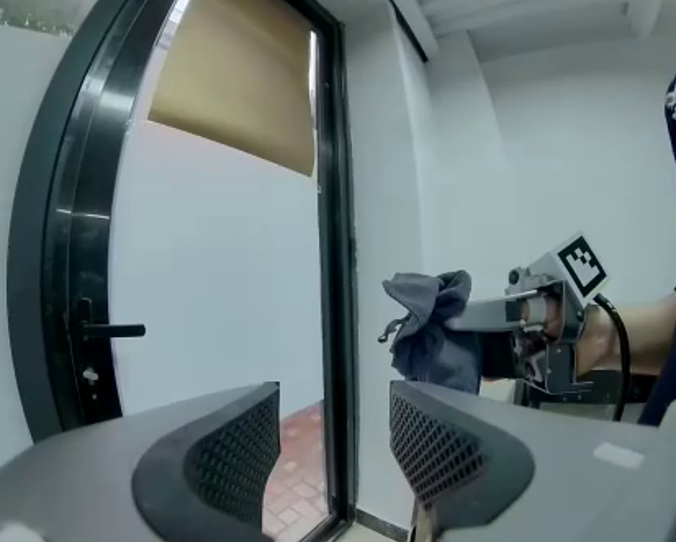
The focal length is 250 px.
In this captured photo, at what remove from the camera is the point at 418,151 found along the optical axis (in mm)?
851

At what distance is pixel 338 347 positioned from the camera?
96.1cm

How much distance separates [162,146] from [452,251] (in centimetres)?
121.0

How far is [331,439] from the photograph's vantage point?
36.68 inches

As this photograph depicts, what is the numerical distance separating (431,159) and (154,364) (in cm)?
120.4

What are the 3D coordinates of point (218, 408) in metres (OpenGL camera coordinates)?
(-0.036, -0.042, -0.064)

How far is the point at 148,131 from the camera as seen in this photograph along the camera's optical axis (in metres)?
0.435

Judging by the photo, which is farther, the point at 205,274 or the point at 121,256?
the point at 205,274

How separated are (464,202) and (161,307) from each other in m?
1.291

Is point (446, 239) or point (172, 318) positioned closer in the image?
point (172, 318)

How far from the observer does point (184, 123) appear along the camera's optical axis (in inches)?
19.61

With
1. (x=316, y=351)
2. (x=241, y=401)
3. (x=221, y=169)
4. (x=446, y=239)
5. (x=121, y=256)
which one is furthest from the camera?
(x=446, y=239)

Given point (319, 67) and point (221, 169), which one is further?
point (319, 67)

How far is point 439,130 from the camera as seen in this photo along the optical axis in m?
1.180

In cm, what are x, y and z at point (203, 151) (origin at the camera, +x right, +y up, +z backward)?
(-34.5, 31.0, -55.3)

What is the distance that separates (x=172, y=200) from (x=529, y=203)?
141.3 centimetres

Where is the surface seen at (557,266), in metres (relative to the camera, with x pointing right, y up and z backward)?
(0.213, 0.005, -0.196)

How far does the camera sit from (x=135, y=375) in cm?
41.8

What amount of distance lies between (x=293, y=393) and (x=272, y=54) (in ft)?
3.916

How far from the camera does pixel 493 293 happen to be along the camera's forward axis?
1082 mm

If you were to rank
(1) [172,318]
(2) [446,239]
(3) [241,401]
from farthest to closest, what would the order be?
(2) [446,239] > (1) [172,318] > (3) [241,401]

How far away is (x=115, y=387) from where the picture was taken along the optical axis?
378 mm

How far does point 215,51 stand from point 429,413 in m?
0.904
